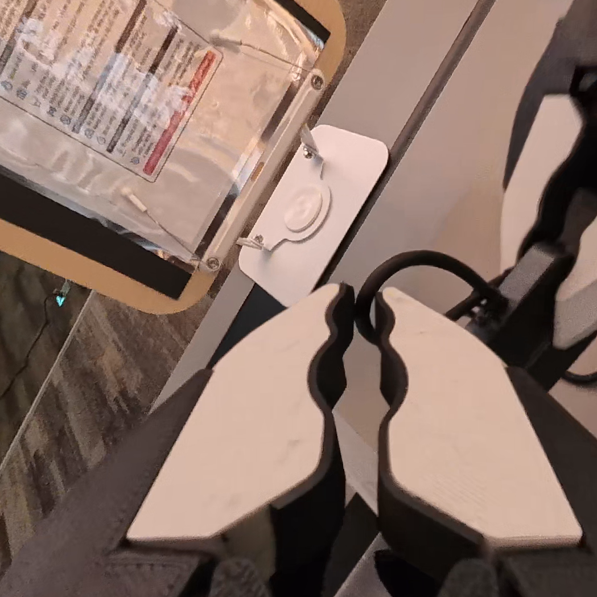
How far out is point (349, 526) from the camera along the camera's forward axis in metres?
0.393

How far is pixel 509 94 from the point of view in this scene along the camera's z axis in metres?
0.441

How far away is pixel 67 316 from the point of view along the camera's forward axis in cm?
311.5

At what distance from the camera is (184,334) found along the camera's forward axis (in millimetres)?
2100

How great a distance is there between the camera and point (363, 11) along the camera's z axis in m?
1.888

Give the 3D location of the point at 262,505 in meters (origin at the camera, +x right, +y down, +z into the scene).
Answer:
(-0.005, 0.031, 0.069)

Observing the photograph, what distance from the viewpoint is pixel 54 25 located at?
0.387 m

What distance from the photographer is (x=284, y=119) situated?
1.437 ft

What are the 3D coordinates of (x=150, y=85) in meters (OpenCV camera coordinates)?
(-0.115, -0.174, 0.414)

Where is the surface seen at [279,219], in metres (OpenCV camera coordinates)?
(-0.016, -0.102, 0.623)

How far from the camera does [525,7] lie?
46.0 cm

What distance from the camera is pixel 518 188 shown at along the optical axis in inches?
7.30
